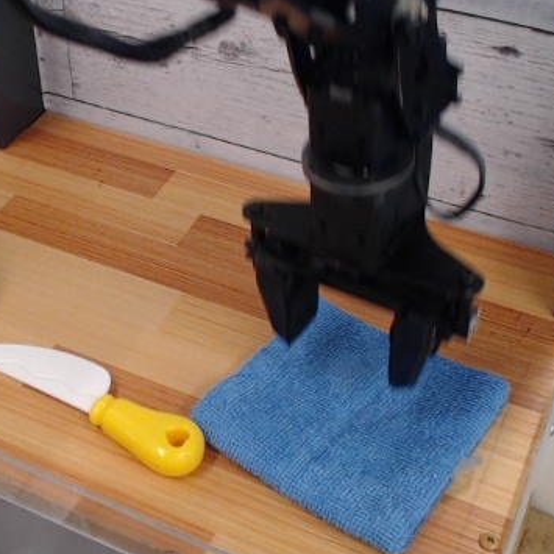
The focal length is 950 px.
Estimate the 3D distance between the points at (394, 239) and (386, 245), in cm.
0.7
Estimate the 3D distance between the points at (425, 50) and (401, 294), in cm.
11.1
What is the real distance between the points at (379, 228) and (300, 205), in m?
0.054
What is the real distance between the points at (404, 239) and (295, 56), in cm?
9.4
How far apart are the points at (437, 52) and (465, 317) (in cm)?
10.9
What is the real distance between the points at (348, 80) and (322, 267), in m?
0.098
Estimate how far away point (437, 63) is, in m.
0.312
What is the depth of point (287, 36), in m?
0.314
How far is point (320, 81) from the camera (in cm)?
32.1
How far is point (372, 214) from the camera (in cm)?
34.5
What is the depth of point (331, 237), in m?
0.367
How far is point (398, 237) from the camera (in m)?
0.373
